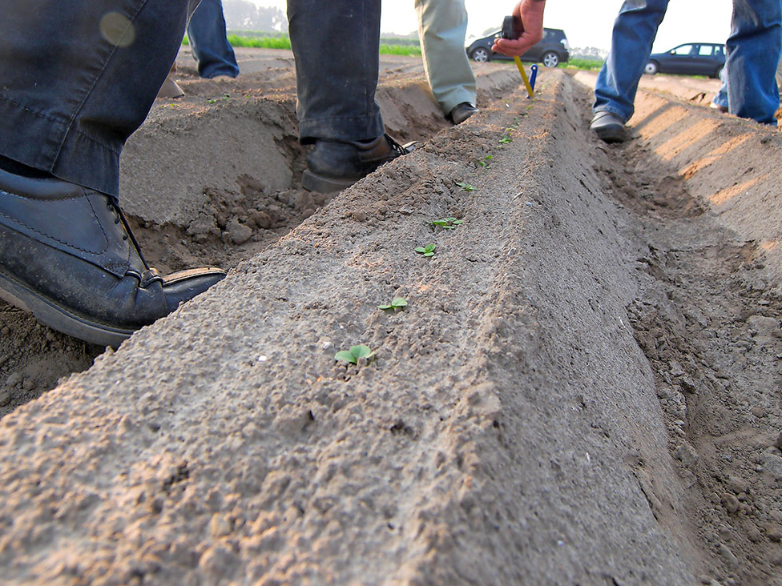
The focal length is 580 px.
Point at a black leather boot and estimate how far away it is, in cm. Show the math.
Location: (348, 162)
Endpoints: (303, 176), (417, 143)
Apparent size = √((417 − 303)² + (176 − 143)²) = 119 px
Physical size ≈ 24.6 cm
Depth = focal length × physical size / apparent size = 580 × 24.6 / 119 = 119.9 cm
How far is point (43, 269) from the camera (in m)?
0.76
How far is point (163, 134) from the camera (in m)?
1.22
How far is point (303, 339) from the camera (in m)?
0.72
